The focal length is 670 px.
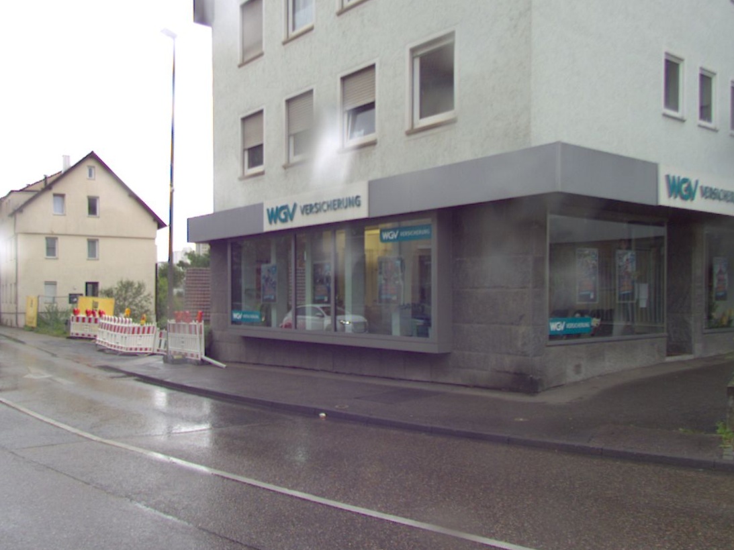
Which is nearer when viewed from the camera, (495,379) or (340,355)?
(495,379)

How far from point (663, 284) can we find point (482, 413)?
7.11m

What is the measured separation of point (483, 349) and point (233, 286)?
717 cm

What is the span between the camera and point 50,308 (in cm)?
3680

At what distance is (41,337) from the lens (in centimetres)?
3309

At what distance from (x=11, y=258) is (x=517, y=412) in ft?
141

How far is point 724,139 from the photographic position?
15.4 metres

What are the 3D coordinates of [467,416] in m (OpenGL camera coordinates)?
(1.30, -1.84, -9.23)

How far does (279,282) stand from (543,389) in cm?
691

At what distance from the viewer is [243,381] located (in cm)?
1348

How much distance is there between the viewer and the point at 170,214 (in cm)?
2047

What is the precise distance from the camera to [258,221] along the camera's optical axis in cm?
1490

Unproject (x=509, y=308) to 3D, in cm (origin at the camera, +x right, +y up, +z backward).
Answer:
(215, -53, -1099)

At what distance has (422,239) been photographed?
11.9m

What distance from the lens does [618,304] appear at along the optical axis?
13.6m

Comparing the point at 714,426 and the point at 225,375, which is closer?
the point at 714,426

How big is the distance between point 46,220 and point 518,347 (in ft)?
127

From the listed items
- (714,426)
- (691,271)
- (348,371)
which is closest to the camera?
(714,426)

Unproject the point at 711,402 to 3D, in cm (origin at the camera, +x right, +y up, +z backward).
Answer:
(452, -168, -989)

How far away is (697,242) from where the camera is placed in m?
14.5

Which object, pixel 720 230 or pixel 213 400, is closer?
pixel 213 400

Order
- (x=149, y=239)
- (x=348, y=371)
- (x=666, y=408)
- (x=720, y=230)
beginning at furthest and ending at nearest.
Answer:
1. (x=149, y=239)
2. (x=720, y=230)
3. (x=348, y=371)
4. (x=666, y=408)

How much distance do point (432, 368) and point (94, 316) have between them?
20772mm
